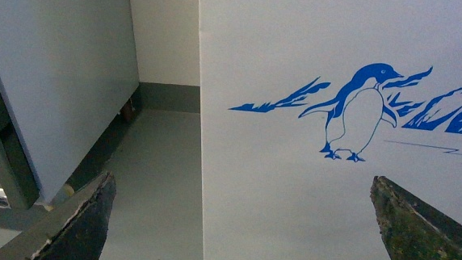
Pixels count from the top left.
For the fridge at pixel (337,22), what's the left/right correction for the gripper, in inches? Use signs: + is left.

-4.4

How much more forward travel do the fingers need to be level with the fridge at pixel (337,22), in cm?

24.1

